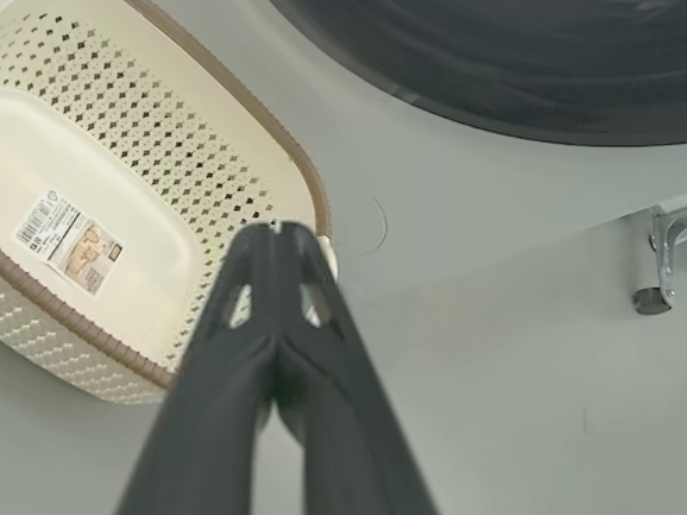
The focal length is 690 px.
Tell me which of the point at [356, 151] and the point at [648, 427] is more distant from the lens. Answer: point at [648, 427]
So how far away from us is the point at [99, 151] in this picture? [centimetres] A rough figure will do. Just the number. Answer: 56
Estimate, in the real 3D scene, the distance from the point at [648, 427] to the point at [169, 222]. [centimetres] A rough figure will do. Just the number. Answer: 91
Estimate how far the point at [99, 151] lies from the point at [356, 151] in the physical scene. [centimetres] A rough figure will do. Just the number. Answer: 22
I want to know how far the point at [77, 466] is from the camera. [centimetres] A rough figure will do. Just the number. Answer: 49
